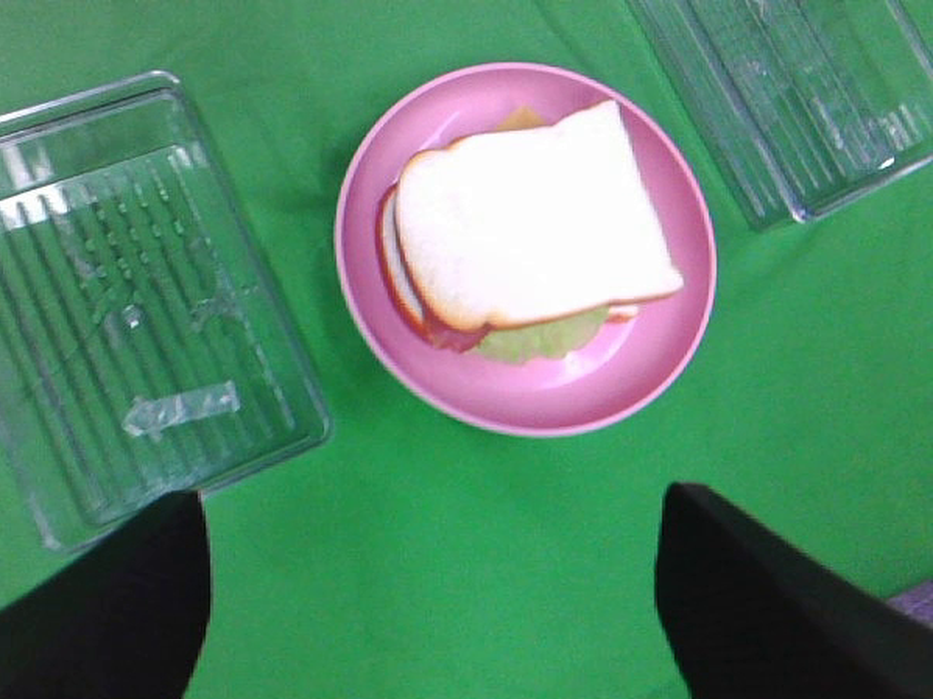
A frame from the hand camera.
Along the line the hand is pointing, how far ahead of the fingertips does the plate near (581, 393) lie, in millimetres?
~280 millimetres
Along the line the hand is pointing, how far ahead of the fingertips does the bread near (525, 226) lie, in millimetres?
~274 millimetres
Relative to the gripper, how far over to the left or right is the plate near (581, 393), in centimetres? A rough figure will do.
Right: 9 centimetres
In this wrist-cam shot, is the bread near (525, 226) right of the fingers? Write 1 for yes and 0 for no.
1
